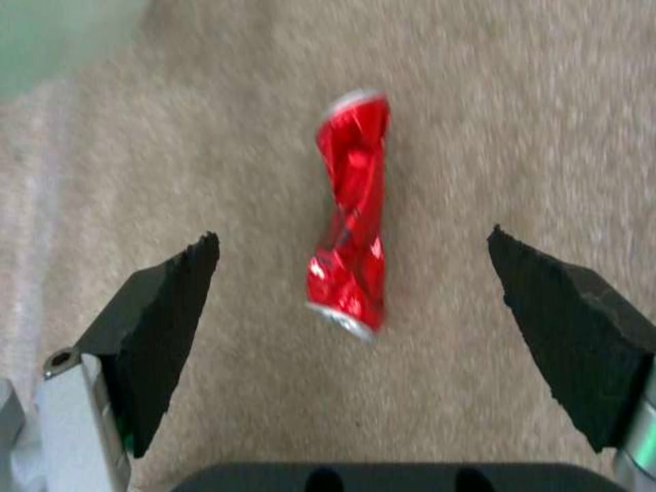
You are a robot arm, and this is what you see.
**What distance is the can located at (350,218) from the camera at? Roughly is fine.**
Maybe 22 cm.

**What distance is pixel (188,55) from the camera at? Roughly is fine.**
Maybe 33 cm.

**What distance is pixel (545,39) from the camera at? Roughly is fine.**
Maybe 22 cm.

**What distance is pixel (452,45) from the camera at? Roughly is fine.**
Maybe 24 cm.

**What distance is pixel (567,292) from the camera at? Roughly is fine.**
Maybe 9 cm.

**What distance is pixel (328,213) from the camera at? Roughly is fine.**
Maybe 27 cm.

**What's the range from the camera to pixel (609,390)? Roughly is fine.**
It's 7 cm away.

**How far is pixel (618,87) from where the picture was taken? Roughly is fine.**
Approximately 20 cm.

